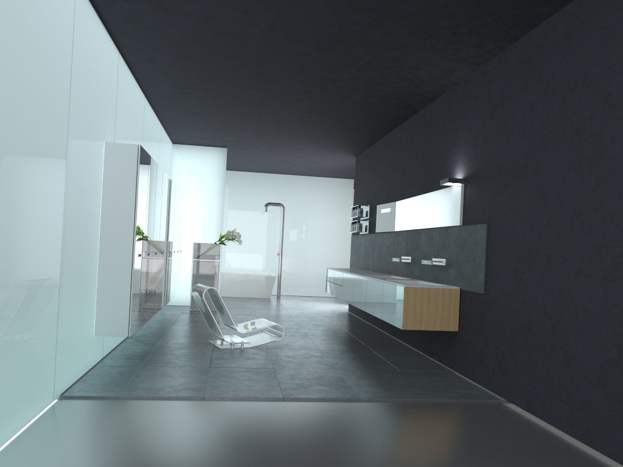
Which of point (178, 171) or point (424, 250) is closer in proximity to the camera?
point (424, 250)

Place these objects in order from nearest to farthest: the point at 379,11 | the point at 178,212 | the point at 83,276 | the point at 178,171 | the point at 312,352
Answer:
the point at 379,11
the point at 83,276
the point at 312,352
the point at 178,212
the point at 178,171

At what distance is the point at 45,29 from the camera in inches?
163

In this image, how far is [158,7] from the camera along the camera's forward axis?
5.35 metres

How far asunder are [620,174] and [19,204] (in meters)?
4.42

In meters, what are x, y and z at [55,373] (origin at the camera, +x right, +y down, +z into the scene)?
(-2.28, 1.14, 4.80)

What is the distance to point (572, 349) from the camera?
4543 mm

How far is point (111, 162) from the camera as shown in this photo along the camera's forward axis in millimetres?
6164

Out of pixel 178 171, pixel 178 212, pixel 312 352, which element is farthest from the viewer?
pixel 178 171

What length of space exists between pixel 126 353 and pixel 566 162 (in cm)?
556

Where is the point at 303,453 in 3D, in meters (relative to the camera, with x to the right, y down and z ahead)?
(-0.06, 1.51, 3.91)

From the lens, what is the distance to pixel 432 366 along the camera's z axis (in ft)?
23.4

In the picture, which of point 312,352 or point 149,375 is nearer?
point 149,375

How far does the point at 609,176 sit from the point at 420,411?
2638 mm

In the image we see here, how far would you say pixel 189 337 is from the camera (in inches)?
332

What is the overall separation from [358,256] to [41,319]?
28.3ft

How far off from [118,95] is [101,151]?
3.47 ft

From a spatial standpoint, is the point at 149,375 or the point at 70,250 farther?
the point at 149,375

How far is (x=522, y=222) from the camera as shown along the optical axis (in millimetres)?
5433

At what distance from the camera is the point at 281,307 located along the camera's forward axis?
1340 cm

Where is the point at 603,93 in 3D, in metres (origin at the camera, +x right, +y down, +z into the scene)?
(2.34, -1.22, 4.33)

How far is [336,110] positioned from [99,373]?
216 inches

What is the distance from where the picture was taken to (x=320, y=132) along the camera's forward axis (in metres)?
10.6
